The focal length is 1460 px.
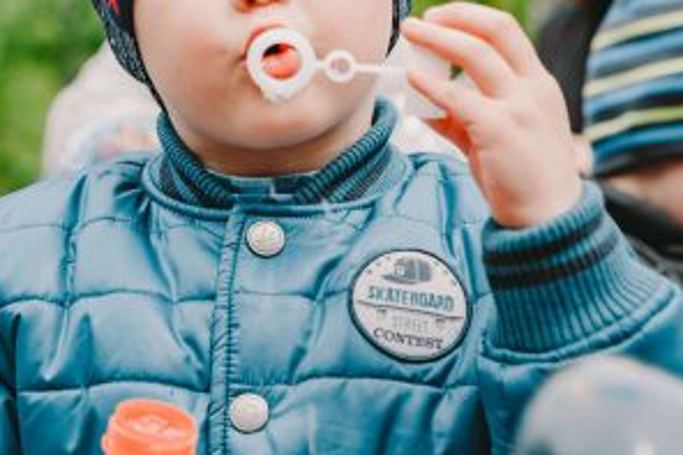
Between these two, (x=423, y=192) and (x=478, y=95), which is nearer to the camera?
(x=478, y=95)

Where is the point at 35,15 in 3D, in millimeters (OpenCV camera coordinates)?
(-3499, -2428, 16390)

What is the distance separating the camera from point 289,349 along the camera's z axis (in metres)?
1.88

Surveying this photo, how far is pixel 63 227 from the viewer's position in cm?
205

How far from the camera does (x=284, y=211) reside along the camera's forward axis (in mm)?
1972

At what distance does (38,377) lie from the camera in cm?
192

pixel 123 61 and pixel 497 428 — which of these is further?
pixel 123 61

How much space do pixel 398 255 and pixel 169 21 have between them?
43 centimetres

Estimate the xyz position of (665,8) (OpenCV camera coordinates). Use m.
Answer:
(0.71, -0.48, 3.22)

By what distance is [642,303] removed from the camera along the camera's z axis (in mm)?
1710

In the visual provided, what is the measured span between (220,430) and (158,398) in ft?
0.31

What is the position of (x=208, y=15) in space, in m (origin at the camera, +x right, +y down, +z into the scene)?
(-0.17, -0.27, 1.85)

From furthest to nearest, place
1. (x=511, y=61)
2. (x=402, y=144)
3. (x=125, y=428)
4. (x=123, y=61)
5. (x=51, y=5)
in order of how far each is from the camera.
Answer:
(x=51, y=5) > (x=402, y=144) > (x=123, y=61) > (x=511, y=61) > (x=125, y=428)

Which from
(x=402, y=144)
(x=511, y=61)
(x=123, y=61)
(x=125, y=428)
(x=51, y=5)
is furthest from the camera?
(x=51, y=5)

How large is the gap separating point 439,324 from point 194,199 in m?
0.39

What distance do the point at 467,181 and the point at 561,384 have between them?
53cm

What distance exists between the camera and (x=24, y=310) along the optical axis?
76.9 inches

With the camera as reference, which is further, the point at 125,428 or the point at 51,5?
the point at 51,5

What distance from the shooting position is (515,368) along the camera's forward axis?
5.62ft

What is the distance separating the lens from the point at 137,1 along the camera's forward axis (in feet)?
6.52

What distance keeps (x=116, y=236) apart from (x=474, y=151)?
55 centimetres

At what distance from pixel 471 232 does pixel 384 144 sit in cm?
18

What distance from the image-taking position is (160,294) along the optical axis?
1.94 m
